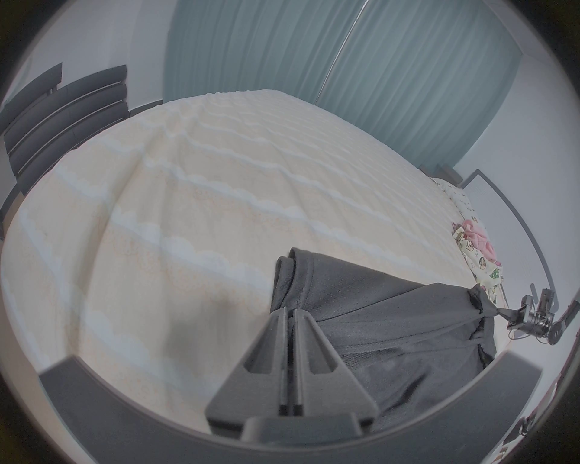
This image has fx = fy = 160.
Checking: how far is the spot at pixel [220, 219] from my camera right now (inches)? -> 5.2
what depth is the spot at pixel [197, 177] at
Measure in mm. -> 152
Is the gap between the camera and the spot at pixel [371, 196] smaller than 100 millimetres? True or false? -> False
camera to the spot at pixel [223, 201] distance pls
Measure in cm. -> 14.5
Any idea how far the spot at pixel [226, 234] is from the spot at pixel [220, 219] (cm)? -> 1.7
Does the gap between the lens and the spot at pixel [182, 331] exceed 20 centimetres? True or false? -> False
